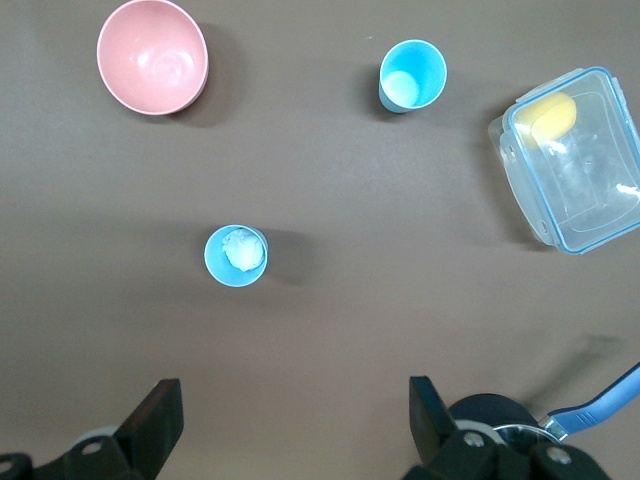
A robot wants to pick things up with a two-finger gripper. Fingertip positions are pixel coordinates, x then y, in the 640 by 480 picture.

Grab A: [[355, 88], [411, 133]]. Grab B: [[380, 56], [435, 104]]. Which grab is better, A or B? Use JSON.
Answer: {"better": "B", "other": "slips"}

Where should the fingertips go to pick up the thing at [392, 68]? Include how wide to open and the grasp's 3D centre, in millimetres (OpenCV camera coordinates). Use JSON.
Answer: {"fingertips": [[379, 58], [435, 105]], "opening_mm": 90, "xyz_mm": [105, -197, 475]}

